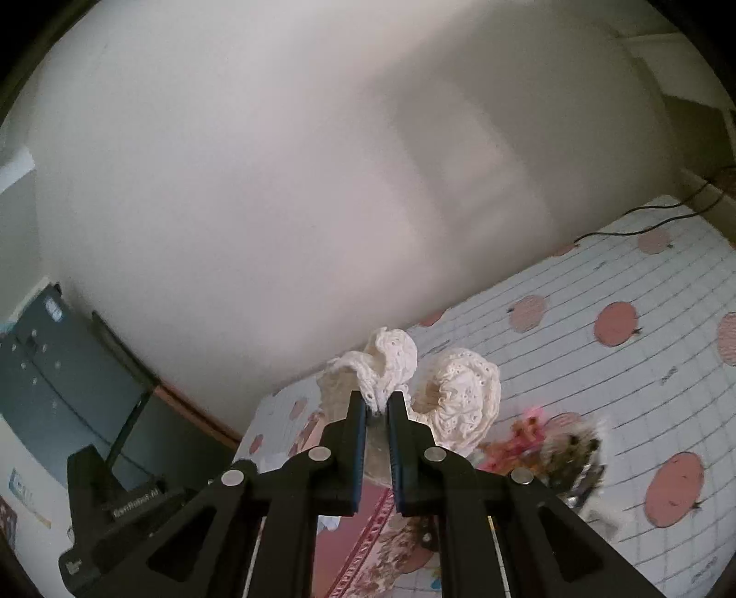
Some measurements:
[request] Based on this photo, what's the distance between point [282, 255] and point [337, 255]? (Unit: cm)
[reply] 13.6 centimetres
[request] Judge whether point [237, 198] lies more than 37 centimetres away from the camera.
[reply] Yes
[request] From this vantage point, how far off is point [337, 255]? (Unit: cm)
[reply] 59.9 centimetres
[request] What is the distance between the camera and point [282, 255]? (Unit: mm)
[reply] 622 millimetres
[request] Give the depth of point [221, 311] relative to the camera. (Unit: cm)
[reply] 78.1 centimetres
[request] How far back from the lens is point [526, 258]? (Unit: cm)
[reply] 49.1 centimetres
